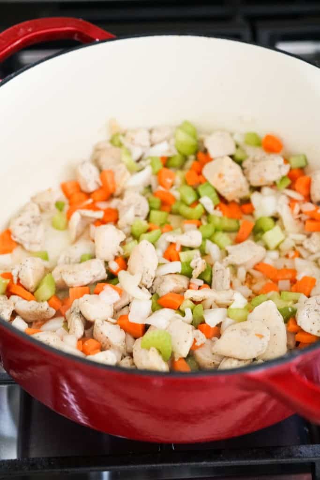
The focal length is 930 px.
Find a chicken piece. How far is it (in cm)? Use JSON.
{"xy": [274, 328], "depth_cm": 61.2}
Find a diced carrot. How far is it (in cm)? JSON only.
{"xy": [131, 326], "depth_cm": 63.3}
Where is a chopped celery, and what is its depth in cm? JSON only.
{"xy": [158, 342], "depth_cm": 59.2}
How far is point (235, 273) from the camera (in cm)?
69.3
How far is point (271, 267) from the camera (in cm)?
69.5
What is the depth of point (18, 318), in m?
0.65
